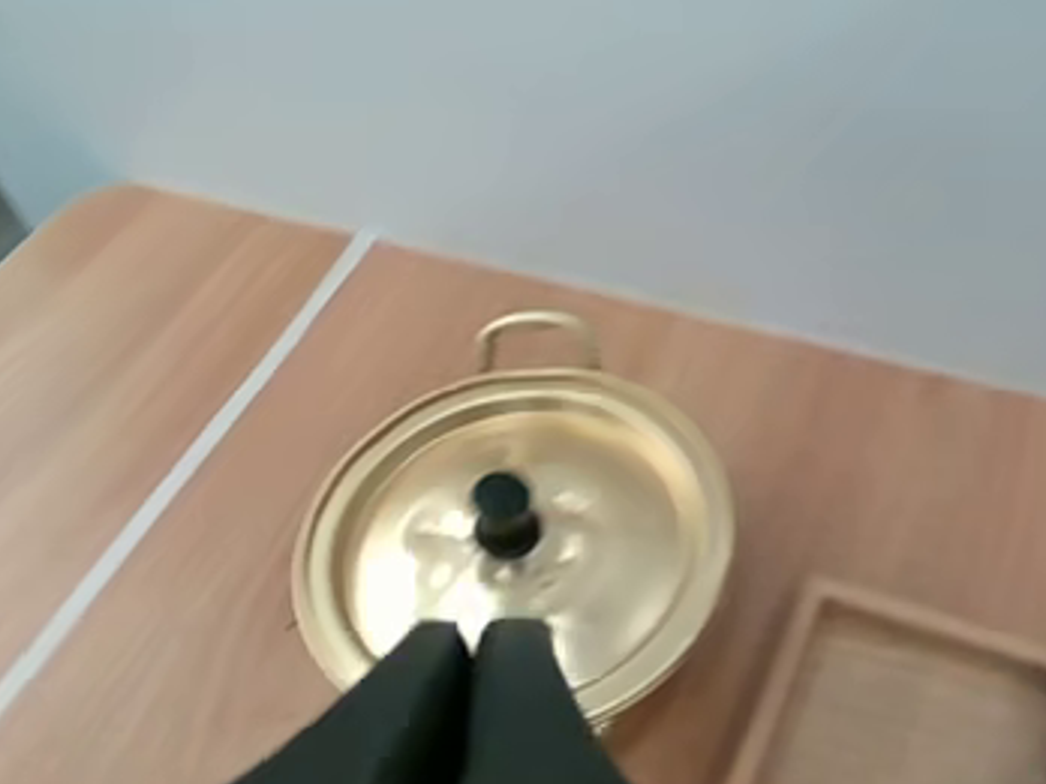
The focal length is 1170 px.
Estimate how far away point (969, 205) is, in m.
0.50
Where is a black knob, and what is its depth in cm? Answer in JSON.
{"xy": [503, 506], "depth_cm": 43.0}
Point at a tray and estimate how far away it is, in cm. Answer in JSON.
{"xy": [906, 734], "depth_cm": 44.7}
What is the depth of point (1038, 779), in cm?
42.9
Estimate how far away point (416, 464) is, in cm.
48.7
